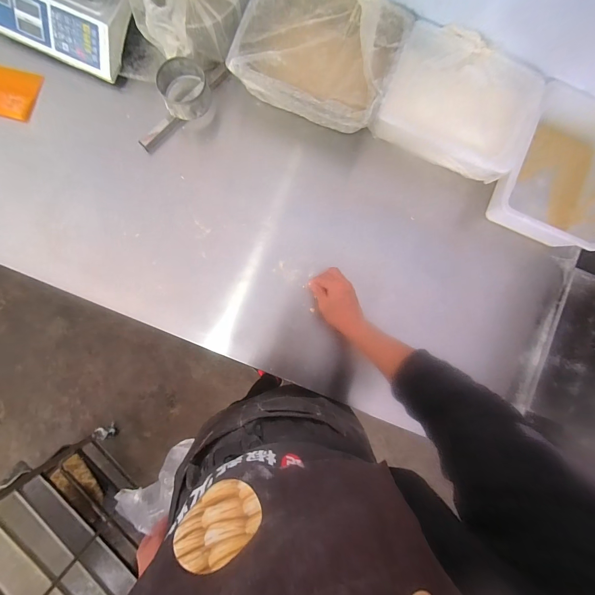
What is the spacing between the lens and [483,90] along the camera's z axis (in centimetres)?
63.6

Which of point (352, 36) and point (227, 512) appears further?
point (352, 36)

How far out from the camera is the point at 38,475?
3.468 feet

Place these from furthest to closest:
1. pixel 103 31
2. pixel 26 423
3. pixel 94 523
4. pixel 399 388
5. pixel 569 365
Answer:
pixel 26 423
pixel 94 523
pixel 569 365
pixel 103 31
pixel 399 388

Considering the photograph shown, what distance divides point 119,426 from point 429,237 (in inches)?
58.33

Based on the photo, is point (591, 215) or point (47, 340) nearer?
point (591, 215)

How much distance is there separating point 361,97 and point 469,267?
1.478 feet

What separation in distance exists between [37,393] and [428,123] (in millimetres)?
1896

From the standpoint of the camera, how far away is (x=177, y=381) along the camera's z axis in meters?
1.435

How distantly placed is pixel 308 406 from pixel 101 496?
1.206m

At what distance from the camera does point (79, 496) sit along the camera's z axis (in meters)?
1.177

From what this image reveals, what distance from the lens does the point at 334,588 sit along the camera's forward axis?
0.629ft

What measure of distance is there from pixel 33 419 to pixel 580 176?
219.9 centimetres

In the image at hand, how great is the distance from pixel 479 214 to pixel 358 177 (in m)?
0.305

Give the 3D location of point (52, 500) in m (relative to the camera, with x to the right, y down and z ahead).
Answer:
(-0.843, 0.699, 1.043)

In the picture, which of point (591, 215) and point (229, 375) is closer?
point (591, 215)

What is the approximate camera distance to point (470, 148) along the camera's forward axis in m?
0.669

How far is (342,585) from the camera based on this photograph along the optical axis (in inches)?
7.60

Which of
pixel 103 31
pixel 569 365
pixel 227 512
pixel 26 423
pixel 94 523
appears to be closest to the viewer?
pixel 227 512

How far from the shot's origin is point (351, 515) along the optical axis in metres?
0.252

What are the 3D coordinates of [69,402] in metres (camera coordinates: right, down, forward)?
(-1.068, 0.495, 1.424)

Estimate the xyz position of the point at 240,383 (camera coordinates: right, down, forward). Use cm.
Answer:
(-27.7, 42.0, 148.2)

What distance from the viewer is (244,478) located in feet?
1.038
